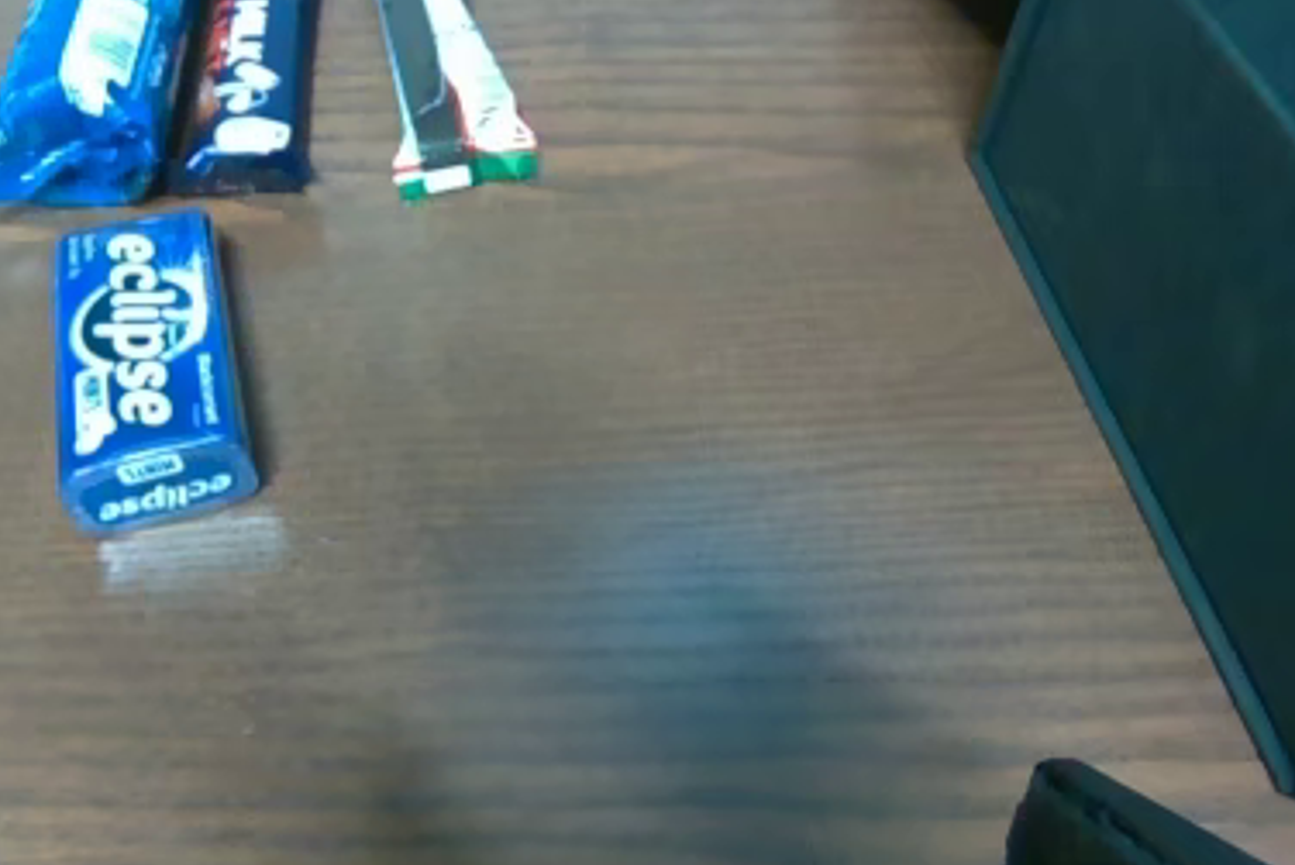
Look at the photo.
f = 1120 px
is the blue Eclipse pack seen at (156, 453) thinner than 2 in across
Yes
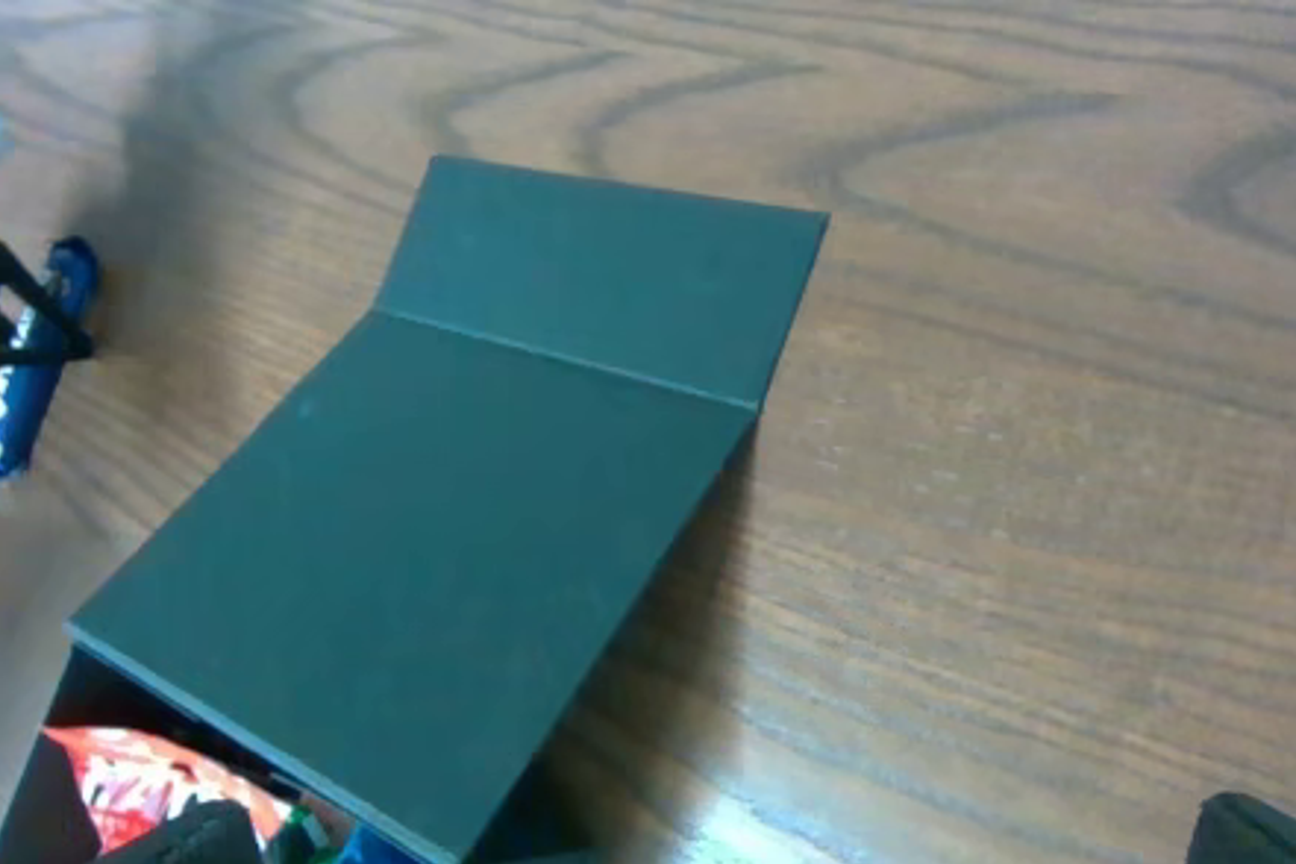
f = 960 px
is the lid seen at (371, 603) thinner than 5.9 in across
No
